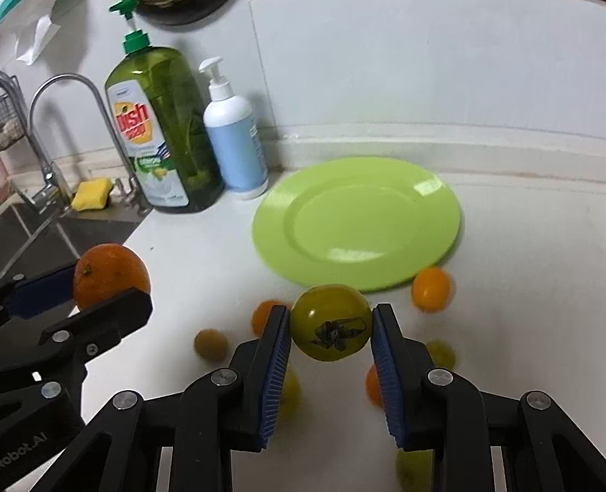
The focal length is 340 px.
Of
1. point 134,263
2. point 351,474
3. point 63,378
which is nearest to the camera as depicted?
point 63,378

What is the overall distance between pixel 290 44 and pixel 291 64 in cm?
2.6

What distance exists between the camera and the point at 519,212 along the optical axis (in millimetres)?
326

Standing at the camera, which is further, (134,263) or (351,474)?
(351,474)

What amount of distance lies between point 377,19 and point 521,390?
395mm

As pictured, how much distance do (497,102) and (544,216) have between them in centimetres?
15.2

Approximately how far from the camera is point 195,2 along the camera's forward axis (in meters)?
0.324

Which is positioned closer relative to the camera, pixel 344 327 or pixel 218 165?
pixel 344 327

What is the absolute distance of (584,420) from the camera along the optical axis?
0.154m

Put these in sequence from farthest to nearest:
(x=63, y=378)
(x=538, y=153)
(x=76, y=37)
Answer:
(x=76, y=37) → (x=538, y=153) → (x=63, y=378)

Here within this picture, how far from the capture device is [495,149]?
36.3 centimetres

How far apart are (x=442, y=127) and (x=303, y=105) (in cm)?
18.7

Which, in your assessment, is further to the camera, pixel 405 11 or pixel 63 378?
pixel 405 11

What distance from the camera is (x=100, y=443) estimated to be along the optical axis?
57mm

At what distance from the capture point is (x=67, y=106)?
0.536m

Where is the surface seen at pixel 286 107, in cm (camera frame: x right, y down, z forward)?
(-2.4, -18.7, 43.0)

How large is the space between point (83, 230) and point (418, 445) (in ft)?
2.158

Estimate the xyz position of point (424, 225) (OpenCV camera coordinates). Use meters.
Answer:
(0.123, -0.020, 0.326)

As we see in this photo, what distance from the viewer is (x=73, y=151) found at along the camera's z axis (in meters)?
0.625

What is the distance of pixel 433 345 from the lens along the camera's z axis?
21.9cm

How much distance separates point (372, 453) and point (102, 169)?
2.274 feet

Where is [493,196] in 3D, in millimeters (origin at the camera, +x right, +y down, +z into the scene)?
(227, -56, 354)

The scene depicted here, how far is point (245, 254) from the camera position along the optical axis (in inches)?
14.28
